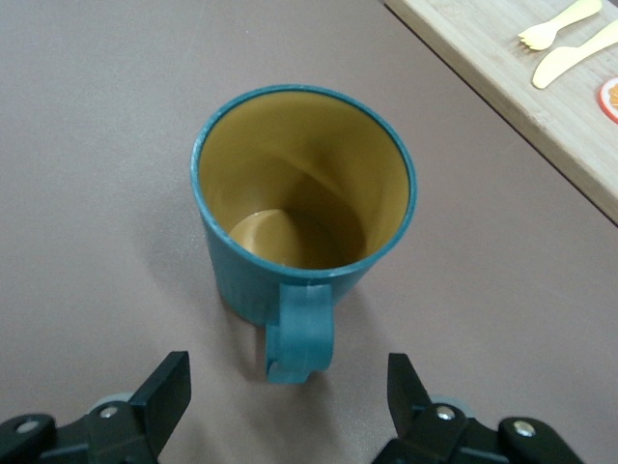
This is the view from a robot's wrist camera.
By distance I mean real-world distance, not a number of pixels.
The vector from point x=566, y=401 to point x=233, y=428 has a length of 18.7 cm.
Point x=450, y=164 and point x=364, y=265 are 19.3 cm apart.
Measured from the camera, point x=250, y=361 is 19.4 cm away.
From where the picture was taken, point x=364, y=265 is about 12.0 cm away.
